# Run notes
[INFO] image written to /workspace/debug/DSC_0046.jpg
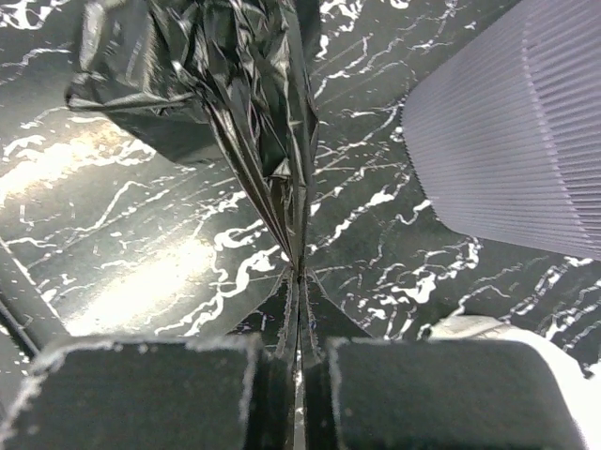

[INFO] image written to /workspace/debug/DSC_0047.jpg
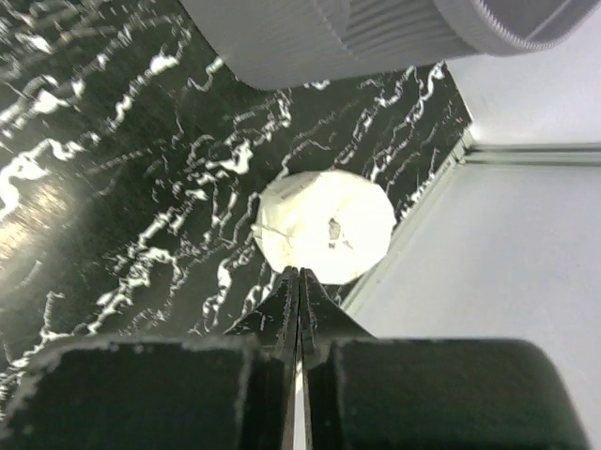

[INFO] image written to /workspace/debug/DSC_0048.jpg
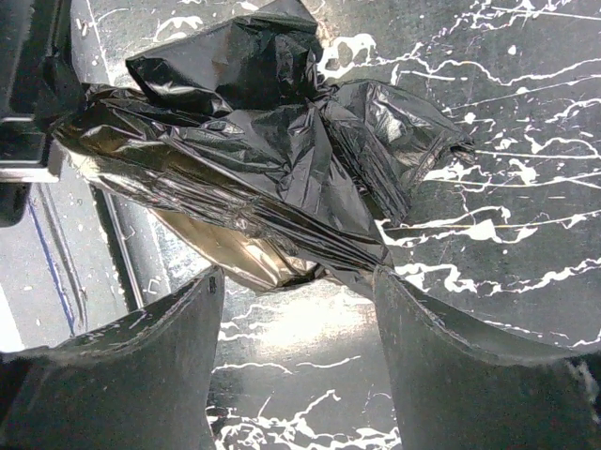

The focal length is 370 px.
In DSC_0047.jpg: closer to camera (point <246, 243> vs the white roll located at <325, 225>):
the white roll located at <325, 225>
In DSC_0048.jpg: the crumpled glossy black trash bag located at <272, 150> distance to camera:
17.9 centimeters
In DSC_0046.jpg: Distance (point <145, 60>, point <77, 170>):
30.1 centimeters
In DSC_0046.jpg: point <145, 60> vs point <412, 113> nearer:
point <145, 60>
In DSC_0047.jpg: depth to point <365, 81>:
50.3 centimeters
